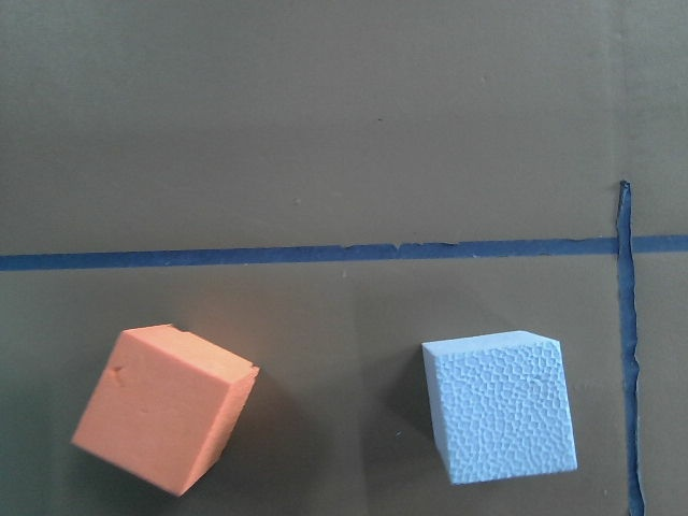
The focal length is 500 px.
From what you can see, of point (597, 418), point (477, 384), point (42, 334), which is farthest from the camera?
point (42, 334)

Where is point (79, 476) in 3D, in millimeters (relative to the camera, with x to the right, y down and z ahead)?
(-163, 133, 306)

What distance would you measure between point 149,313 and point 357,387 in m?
0.135

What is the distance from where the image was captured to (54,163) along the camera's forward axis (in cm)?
31.6

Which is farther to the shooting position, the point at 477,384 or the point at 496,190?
the point at 496,190

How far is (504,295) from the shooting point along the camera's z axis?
297 millimetres

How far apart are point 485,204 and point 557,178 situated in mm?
45

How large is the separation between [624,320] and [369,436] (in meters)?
0.165

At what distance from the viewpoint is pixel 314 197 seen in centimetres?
30.6

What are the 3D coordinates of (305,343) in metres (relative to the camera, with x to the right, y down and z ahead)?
(-0.023, 0.050, 0.302)

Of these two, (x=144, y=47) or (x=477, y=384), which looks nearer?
(x=477, y=384)

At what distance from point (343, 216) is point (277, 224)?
0.040 meters

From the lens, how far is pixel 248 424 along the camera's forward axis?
300 millimetres

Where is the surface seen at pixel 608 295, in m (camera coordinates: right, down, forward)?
(0.156, 0.020, 0.294)

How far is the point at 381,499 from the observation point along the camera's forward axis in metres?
0.295

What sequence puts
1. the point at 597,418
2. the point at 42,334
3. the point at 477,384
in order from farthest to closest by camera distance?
1. the point at 42,334
2. the point at 597,418
3. the point at 477,384

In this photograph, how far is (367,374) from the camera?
299 millimetres

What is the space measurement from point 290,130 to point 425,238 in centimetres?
10.6

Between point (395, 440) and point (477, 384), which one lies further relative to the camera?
point (395, 440)

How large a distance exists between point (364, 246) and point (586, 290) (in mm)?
133

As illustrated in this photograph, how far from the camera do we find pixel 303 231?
305 millimetres

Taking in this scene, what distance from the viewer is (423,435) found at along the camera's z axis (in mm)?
296

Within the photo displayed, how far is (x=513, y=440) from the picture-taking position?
23.3 centimetres
